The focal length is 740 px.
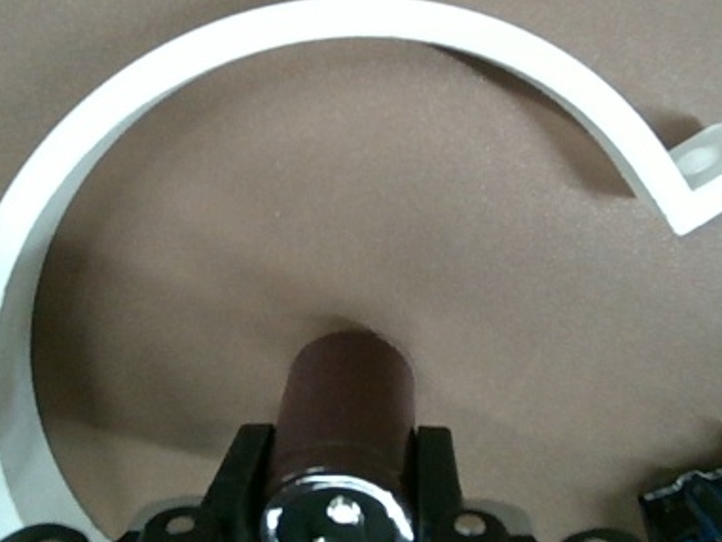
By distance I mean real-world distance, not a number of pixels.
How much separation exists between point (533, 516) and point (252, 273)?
9.6 cm

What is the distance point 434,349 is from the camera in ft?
0.57

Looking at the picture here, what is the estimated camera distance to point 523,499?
188 millimetres

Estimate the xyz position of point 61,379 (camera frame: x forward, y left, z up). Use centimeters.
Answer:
(16.6, 6.6, -2.4)

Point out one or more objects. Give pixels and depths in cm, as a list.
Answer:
- capacitor [342, 421]: 14.0 cm
- white C-shaped clamp [118, 107]: 12.8 cm

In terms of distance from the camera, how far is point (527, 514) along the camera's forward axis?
18.9 centimetres

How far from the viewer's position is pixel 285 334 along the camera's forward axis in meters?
0.17

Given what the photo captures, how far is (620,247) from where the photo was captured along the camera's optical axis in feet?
0.56

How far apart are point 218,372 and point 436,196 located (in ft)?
0.21

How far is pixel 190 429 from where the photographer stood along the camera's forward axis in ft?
0.57

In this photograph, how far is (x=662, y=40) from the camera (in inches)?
6.18

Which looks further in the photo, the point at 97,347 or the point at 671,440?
the point at 671,440

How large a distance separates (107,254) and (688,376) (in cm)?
14.2

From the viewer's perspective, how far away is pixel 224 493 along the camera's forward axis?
0.443 ft

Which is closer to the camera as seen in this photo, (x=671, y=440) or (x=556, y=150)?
(x=556, y=150)

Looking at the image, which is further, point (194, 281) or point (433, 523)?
point (194, 281)

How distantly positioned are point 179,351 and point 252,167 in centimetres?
4.5

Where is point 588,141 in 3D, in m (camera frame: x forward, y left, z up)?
(0.162, -0.051, 0.029)
